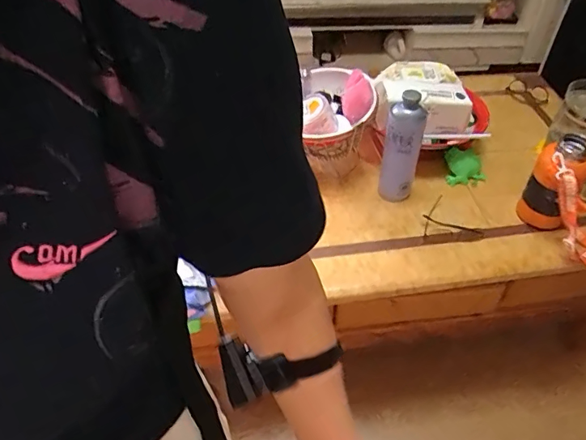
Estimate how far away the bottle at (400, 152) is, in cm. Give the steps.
Opposite edges: (411, 89), (391, 202)
True size ≈ 25.5 cm
Size in the image = √((411 − 391)² + (202 − 89)²) = 115 px
Focal length ≈ 460 px
Depth = focal length × true size ÷ size in the image = 460 × 25.5 ÷ 115 = 102.0 cm
